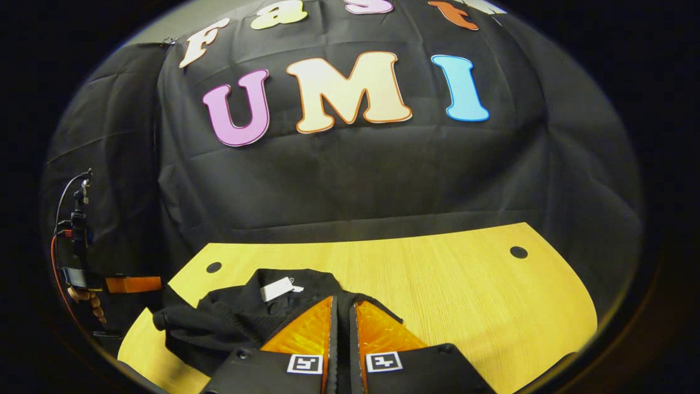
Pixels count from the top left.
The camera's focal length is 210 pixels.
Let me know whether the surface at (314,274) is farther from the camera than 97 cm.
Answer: No
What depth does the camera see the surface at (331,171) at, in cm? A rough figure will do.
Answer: 68 cm
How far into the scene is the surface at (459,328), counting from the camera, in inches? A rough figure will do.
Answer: 9 in
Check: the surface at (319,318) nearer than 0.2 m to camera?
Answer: Yes
